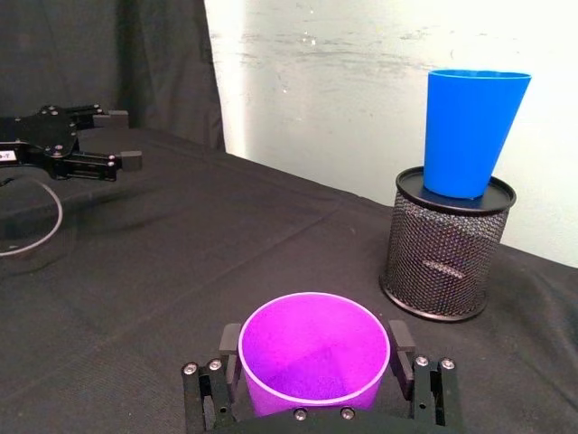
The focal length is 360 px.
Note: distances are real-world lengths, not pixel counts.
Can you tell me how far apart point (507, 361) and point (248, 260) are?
224mm

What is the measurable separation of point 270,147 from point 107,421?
2.814 ft

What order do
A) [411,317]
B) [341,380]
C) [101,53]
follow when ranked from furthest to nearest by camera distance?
[101,53] → [411,317] → [341,380]

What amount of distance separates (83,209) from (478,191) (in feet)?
1.44

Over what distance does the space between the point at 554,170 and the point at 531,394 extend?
1.620 feet

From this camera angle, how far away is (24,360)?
23.9 centimetres

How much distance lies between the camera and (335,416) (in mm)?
101

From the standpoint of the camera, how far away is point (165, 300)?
0.968 feet

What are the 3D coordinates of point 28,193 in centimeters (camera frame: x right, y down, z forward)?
(-35.4, -3.3, 48.0)

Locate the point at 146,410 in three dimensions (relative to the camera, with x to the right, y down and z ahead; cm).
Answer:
(-8.3, 11.4, 20.8)

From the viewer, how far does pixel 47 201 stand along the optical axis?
18.12 inches

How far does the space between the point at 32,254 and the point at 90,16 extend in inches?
22.59

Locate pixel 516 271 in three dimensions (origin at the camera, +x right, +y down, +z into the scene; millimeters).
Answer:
(213, 51, 330)

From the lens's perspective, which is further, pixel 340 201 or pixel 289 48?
pixel 289 48

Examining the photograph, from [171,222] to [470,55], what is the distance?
1.827 feet

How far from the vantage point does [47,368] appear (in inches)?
9.19

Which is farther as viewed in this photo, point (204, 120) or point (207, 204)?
point (204, 120)

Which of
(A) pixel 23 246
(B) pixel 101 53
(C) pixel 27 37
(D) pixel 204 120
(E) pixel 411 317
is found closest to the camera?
(E) pixel 411 317

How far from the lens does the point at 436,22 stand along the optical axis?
2.015ft

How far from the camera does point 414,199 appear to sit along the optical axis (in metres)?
0.25

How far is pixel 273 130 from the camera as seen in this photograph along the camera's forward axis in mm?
969

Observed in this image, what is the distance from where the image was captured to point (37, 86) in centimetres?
69.1

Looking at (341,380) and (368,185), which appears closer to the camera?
(341,380)
